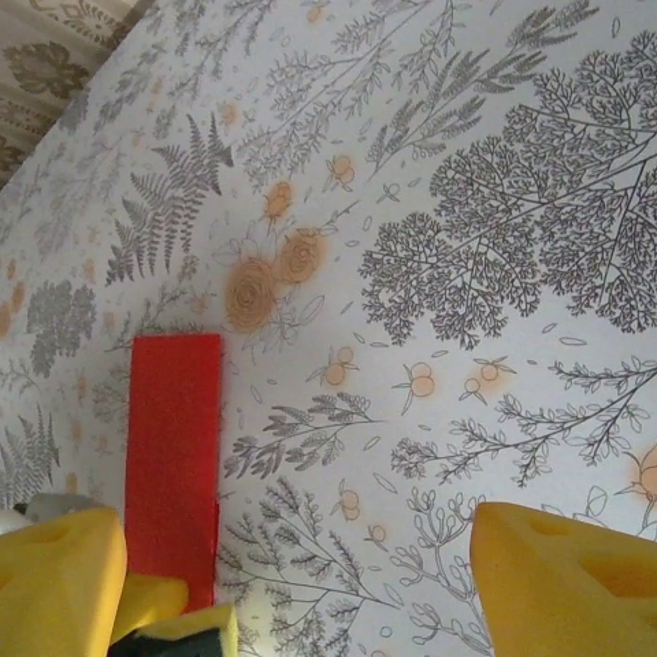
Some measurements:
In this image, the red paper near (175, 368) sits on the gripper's left.
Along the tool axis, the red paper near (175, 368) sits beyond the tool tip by 23.2 centimeters.
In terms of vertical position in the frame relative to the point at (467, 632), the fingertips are further up.
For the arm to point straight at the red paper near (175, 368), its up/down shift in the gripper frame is 9.8 centimeters down.
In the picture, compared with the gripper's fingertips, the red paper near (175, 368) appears higher.
